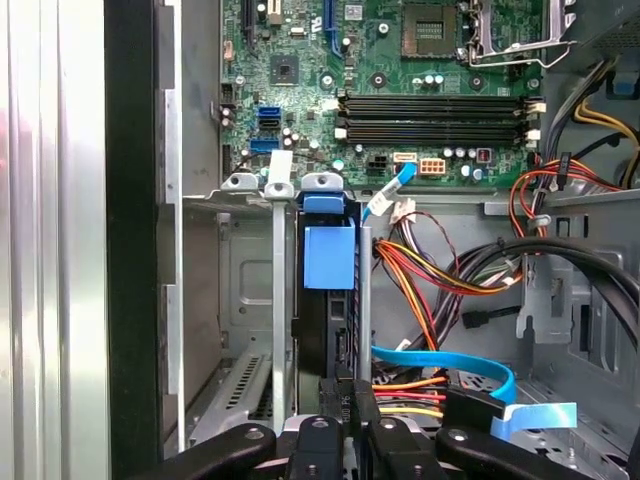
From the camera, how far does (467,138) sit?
0.988 feet

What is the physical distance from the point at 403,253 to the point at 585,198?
11.8 cm

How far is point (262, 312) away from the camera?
32.7cm

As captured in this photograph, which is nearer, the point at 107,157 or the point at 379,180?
the point at 107,157

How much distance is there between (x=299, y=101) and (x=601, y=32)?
0.207m

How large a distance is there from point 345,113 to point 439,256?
13.6 centimetres

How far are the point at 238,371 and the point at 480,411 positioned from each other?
0.650 feet

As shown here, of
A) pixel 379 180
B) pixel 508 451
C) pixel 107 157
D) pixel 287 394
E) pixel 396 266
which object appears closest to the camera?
pixel 508 451

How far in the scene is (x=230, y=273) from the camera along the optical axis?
325mm

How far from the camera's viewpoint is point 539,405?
122mm

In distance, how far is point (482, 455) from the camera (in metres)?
0.097

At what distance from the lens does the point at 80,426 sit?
1.103 ft

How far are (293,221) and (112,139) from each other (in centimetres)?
7.8

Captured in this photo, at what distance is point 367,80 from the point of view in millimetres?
305

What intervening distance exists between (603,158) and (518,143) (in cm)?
7.9

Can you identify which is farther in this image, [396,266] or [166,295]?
[396,266]

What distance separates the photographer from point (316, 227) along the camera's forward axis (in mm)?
167

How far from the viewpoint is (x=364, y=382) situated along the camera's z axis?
14.7 centimetres

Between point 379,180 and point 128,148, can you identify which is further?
point 379,180

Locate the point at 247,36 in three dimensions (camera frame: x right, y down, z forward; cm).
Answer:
(-5.5, -15.9, 29.9)

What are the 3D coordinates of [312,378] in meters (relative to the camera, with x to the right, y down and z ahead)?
(-0.003, 0.059, 0.174)

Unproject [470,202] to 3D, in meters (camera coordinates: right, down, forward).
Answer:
(0.121, -0.035, 0.318)

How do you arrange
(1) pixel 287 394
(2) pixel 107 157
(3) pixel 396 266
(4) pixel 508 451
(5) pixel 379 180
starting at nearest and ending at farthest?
(4) pixel 508 451 < (2) pixel 107 157 < (1) pixel 287 394 < (3) pixel 396 266 < (5) pixel 379 180
